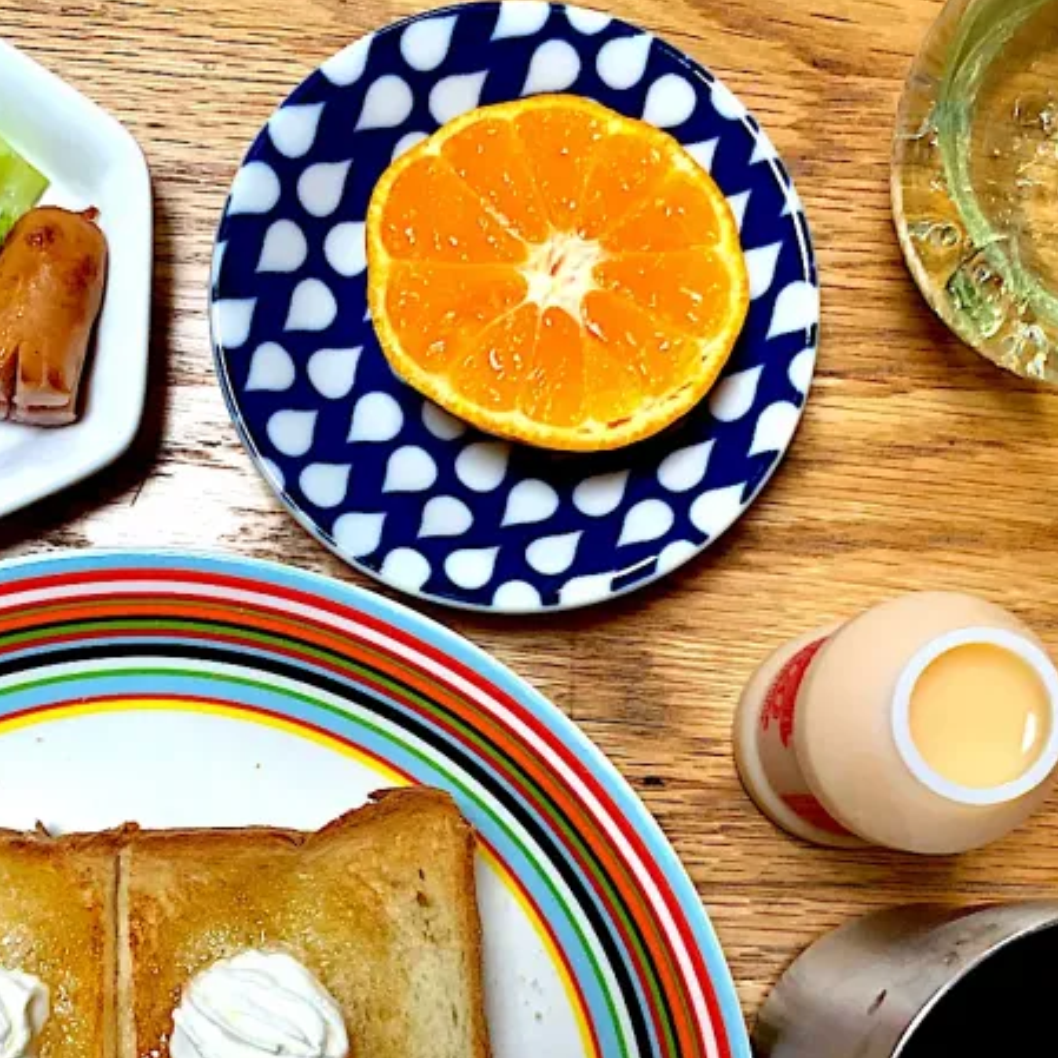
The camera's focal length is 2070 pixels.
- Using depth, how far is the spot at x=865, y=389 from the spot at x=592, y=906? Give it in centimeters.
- Around 10.4 cm
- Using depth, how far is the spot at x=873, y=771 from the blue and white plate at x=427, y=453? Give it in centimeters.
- Around 9.7 cm
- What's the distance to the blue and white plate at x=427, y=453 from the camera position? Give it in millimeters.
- Around 351 mm
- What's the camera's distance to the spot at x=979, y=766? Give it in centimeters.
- Around 31.3 cm
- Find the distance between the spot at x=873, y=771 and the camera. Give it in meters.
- Around 0.309 m
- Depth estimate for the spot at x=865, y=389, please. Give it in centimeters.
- Around 36.5 cm
